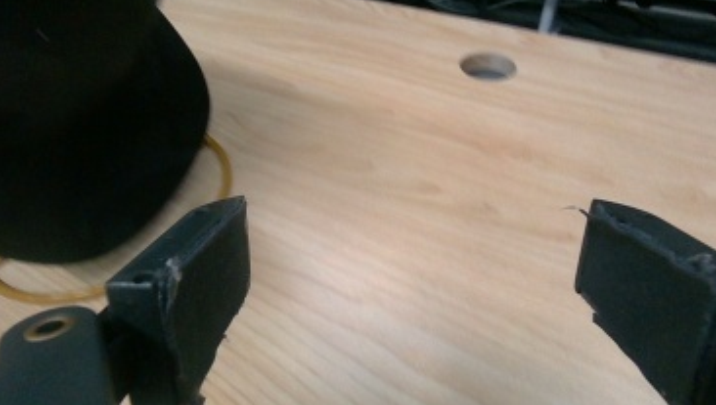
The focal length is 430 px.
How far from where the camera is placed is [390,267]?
9.36 inches

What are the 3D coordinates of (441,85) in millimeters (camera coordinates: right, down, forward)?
(72, -101, 364)

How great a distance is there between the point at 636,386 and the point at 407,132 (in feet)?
0.692

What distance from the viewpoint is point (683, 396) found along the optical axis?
0.066 meters

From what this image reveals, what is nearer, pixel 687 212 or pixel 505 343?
pixel 505 343

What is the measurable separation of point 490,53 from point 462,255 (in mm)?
239

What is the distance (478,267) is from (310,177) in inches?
5.02

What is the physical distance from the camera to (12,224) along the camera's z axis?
218mm

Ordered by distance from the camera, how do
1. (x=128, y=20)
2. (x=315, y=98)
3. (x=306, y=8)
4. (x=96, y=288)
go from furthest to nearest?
1. (x=306, y=8)
2. (x=315, y=98)
3. (x=96, y=288)
4. (x=128, y=20)

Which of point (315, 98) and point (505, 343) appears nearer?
point (505, 343)

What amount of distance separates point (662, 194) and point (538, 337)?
0.453ft

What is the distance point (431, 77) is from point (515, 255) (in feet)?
0.645

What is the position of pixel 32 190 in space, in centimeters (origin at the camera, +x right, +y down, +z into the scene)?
(-16.1, -0.6, 21.4)

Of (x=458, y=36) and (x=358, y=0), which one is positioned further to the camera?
(x=358, y=0)

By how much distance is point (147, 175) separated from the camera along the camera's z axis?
0.267 metres

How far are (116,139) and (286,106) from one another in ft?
0.461

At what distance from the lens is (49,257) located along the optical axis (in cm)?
23.8

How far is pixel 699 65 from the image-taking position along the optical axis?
0.360 meters

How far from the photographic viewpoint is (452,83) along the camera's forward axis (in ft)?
1.194

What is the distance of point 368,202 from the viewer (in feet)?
0.897

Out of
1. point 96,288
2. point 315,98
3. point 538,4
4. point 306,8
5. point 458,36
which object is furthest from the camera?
point 538,4

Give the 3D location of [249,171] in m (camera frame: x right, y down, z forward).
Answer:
(-0.076, -0.022, 0.302)

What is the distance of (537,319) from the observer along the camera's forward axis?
0.210m
